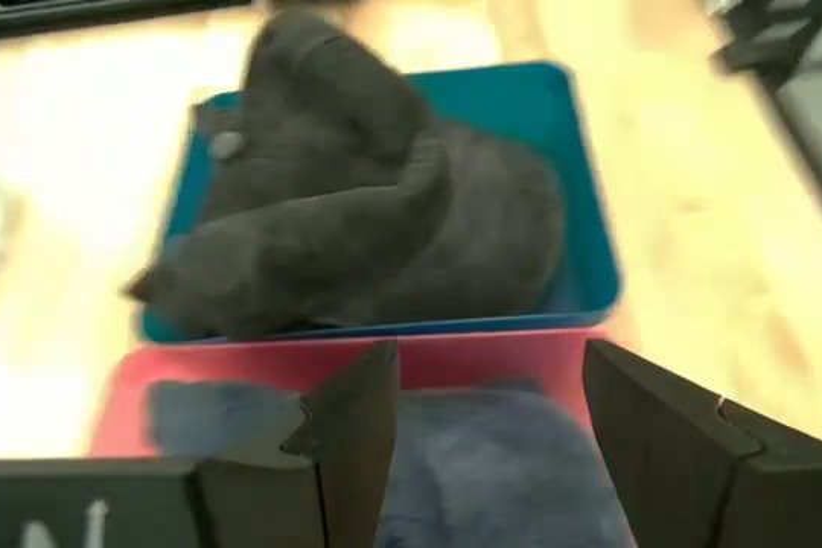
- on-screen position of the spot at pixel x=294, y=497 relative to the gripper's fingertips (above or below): below
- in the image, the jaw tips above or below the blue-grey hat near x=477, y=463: above
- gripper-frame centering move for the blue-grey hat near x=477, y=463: right: 0.1 cm, down: 9.5 cm
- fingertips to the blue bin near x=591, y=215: 19.5 cm
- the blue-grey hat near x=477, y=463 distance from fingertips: 12.4 cm
